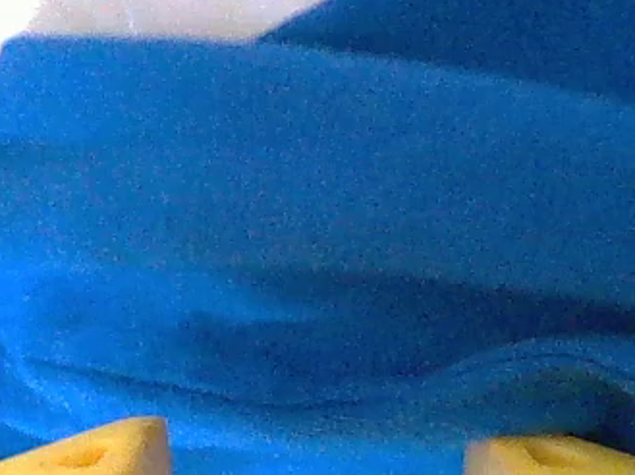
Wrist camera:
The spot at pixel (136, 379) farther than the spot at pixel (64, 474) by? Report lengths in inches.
around 2.2 inches
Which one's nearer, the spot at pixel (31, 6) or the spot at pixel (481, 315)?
the spot at pixel (481, 315)
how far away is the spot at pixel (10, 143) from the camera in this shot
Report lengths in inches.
around 5.6 inches
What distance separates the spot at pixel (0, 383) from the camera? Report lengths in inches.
around 6.5 inches
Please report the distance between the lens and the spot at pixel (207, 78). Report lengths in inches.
around 4.7 inches
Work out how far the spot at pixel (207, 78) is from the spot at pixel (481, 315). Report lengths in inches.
around 2.2 inches
